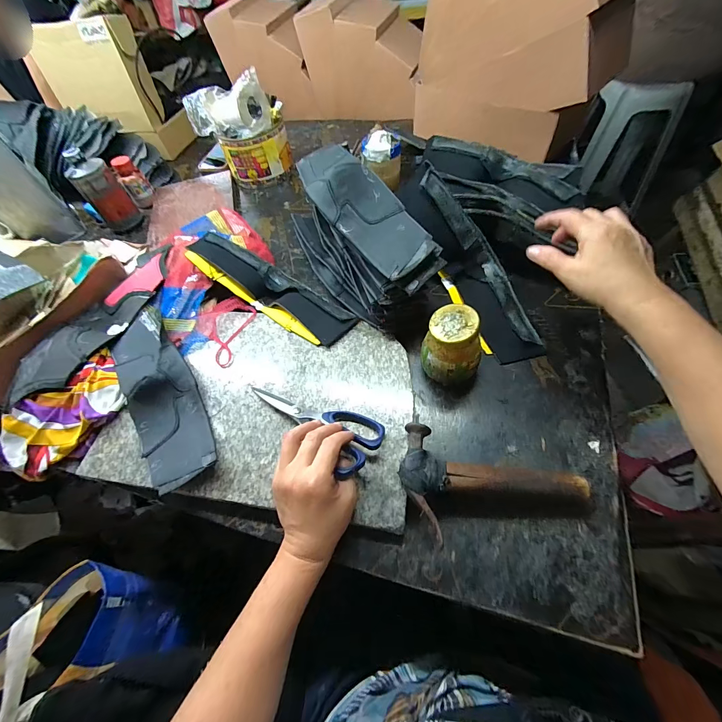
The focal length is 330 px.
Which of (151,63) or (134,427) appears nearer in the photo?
(134,427)

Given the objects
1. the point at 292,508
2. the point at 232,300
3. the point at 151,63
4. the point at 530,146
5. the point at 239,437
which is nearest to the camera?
the point at 292,508

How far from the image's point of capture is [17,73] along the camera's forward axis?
0.99 meters

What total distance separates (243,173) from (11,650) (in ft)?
2.76

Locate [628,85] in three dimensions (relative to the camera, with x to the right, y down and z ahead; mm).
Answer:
(968, -994, 1191)

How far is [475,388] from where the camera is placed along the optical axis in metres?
0.43

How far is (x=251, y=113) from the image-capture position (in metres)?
0.65

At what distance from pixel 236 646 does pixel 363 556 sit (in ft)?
0.43

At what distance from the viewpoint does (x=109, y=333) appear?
0.52m

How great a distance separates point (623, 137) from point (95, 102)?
1.97m

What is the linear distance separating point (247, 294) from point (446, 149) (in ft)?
1.58

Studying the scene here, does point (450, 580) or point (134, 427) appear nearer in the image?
point (450, 580)

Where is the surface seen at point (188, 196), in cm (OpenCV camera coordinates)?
(-38.6, -36.6, 72.7)

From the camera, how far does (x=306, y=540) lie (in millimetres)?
303

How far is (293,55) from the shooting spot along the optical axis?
2.990 feet

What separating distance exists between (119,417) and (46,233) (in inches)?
21.78

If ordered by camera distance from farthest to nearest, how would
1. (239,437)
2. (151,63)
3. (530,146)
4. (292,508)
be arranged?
(151,63) > (530,146) > (239,437) > (292,508)

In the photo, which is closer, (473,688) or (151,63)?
(473,688)

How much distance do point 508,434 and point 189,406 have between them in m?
0.40

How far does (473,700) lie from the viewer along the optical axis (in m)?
0.32

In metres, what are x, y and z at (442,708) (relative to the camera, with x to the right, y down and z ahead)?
(0.079, 0.339, 0.316)

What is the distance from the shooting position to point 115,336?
50.3 centimetres

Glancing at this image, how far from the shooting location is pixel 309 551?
30.1cm
